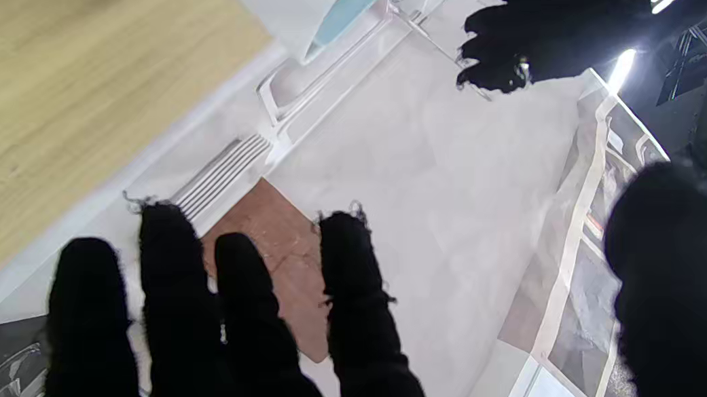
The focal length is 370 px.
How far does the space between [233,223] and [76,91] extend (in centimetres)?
30.5

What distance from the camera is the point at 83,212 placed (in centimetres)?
42.2

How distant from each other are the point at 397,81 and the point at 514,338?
540 millimetres

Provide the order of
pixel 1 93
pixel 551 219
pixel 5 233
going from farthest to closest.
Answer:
pixel 551 219
pixel 5 233
pixel 1 93

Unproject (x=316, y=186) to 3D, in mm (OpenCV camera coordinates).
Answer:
(-64, -20, 624)

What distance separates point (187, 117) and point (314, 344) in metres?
0.373

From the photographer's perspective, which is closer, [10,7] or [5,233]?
[10,7]

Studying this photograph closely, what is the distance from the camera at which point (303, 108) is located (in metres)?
0.629

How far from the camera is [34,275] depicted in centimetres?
40.9

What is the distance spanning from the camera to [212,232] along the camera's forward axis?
0.517 metres

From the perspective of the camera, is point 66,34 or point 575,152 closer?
point 66,34

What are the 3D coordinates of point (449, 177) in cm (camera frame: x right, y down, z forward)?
(18.4, -4.0, 75.7)

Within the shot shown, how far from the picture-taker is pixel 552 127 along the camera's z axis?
962 millimetres

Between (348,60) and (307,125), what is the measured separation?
0.524 ft

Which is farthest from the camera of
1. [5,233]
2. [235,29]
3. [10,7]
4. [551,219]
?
[551,219]

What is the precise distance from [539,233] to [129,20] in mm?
807

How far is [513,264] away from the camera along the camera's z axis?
0.752m

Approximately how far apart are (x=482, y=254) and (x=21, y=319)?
72.5 centimetres

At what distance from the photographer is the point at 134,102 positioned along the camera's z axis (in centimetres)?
34.1

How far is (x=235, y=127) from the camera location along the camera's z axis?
1.880 feet

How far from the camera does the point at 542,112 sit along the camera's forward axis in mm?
965

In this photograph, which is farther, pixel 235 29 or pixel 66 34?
pixel 235 29

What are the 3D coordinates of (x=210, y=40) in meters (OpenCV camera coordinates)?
(-0.152, -0.167, 0.388)
